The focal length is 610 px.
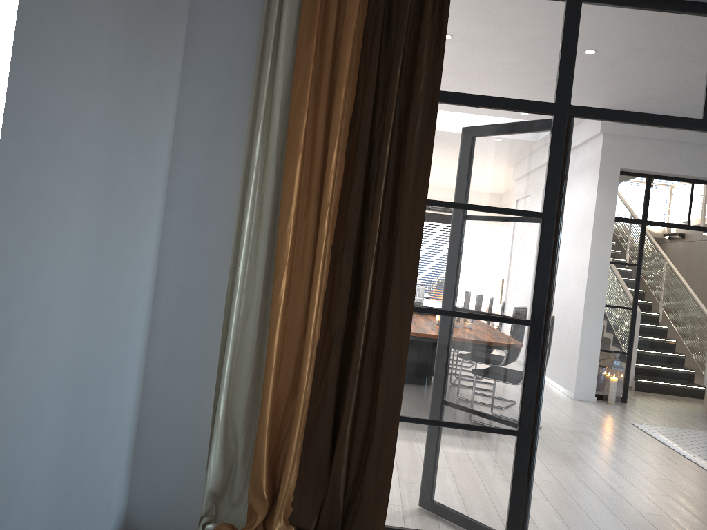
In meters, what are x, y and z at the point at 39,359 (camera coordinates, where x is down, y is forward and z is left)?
(0.33, 1.82, 0.93)

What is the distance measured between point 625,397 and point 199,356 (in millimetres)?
6028

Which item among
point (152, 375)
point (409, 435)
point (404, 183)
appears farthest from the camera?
point (409, 435)

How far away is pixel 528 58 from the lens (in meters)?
2.92

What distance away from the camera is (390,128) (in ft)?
8.42

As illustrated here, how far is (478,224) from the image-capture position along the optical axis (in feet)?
9.56

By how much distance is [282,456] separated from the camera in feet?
8.59

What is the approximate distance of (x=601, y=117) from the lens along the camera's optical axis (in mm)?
2897

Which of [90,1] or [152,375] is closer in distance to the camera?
[90,1]

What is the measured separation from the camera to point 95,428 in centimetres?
227

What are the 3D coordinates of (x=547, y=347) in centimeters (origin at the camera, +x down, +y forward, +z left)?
(46, 288, -91)

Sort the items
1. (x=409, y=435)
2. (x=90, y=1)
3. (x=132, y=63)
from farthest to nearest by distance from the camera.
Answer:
1. (x=409, y=435)
2. (x=132, y=63)
3. (x=90, y=1)

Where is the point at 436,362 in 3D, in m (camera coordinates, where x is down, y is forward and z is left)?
(0.54, 2.91, -0.39)

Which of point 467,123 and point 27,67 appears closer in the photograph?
point 27,67

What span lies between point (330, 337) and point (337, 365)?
12 centimetres

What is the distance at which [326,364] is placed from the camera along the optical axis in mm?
2597

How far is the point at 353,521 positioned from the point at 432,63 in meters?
1.92

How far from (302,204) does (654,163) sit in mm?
5776

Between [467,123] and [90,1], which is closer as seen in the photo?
[90,1]

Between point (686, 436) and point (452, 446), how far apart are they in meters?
3.94

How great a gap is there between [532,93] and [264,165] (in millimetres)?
1324

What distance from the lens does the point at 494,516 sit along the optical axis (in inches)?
114

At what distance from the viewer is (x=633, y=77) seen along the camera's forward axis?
9.54ft
